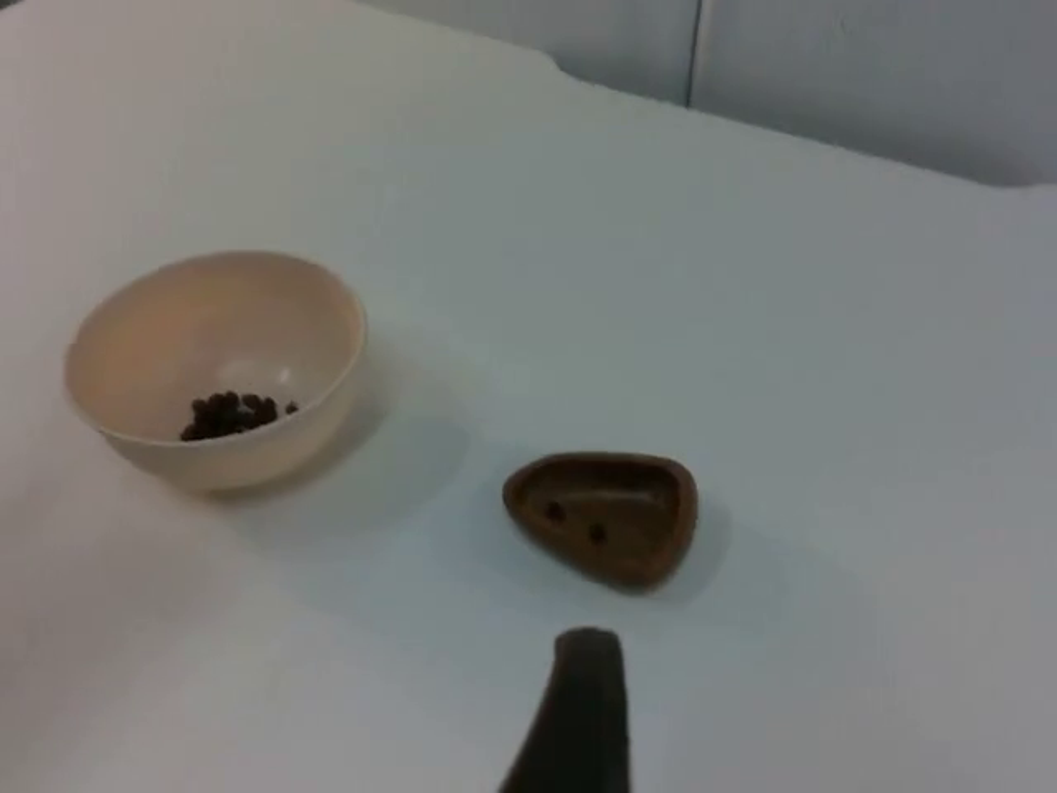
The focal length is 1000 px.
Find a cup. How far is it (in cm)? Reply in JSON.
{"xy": [636, 496], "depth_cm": 49.7}
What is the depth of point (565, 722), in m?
0.094
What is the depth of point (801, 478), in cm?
51.6
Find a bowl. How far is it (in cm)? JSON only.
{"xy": [199, 322], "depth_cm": 55.6}
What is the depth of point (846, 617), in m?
0.457
